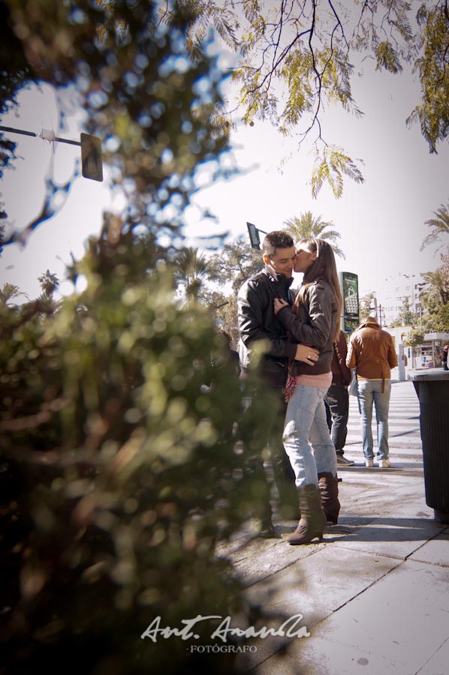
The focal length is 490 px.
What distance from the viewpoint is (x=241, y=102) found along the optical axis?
5.11 meters

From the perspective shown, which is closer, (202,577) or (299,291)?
(202,577)

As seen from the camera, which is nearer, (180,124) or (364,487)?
(180,124)

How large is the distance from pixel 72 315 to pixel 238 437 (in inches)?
15.8

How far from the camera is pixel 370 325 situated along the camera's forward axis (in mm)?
6469

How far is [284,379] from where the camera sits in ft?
11.6

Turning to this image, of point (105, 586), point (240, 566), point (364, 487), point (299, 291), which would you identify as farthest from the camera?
point (364, 487)

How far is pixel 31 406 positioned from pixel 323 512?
316 centimetres

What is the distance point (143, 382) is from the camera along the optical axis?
950 millimetres

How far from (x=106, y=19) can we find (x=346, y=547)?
3.17m

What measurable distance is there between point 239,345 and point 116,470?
2922 mm

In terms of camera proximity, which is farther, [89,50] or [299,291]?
[299,291]

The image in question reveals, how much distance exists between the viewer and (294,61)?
503 centimetres

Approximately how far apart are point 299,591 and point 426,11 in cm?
519

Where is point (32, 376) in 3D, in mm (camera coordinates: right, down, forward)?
(-396, 80, 1011)

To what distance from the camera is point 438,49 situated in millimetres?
4785

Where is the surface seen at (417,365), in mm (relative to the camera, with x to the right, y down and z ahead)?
(25983, 3784, 65750)

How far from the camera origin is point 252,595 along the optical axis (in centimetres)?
103

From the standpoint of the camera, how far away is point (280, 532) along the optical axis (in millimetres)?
3654

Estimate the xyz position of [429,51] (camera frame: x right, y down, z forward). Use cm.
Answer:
(200, -280, 479)

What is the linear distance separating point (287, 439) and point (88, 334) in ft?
5.80

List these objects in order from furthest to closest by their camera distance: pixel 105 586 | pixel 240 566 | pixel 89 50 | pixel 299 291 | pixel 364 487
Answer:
1. pixel 364 487
2. pixel 299 291
3. pixel 240 566
4. pixel 89 50
5. pixel 105 586

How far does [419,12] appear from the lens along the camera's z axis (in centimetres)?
472
